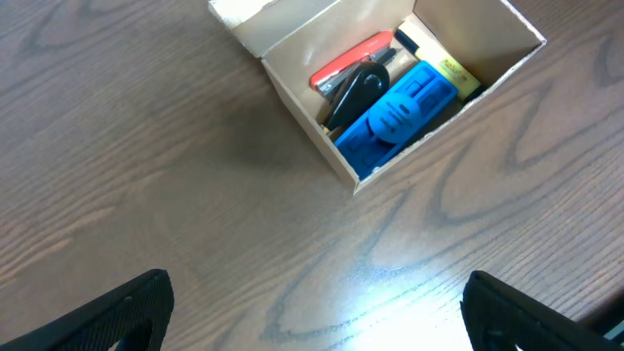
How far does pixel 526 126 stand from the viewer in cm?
33.6

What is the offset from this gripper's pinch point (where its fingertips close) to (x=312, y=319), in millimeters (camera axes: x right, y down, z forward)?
(-1, 113, 228)

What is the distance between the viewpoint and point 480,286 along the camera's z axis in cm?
8.7

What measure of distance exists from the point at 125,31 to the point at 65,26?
0.085 m

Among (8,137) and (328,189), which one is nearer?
(328,189)

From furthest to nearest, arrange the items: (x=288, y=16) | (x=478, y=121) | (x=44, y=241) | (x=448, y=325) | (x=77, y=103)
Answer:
(x=77, y=103), (x=44, y=241), (x=478, y=121), (x=448, y=325), (x=288, y=16)

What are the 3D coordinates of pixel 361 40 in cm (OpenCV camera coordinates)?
(5.2, -15.0, 35.0)

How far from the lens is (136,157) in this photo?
14.58 inches

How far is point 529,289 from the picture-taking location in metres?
0.310

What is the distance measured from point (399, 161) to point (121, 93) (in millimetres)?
343

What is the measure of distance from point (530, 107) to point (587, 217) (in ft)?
0.412

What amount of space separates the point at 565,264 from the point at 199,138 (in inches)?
16.06

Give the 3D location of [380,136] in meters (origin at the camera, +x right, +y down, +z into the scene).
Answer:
(0.066, -0.039, 0.318)

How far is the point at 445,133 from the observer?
1.125 feet

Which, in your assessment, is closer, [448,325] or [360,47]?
[448,325]

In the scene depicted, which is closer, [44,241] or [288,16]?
[288,16]

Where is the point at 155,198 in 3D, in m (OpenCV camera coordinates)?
(-0.182, 0.026, 0.360)

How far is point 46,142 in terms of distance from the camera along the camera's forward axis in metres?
0.385

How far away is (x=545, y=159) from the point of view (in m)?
0.329

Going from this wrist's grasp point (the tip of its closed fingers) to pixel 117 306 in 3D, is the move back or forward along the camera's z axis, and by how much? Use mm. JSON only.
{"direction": "back", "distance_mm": 24}

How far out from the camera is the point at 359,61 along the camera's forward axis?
347mm

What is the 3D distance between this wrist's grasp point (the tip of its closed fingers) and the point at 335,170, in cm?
24.2

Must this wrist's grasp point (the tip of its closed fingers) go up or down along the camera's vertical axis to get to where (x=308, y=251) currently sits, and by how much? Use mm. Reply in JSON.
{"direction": "down", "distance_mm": 46}

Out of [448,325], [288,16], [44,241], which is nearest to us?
[288,16]

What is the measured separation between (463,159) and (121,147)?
15.39 inches

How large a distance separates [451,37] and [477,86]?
5.9cm

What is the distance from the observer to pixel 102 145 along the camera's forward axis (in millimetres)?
377
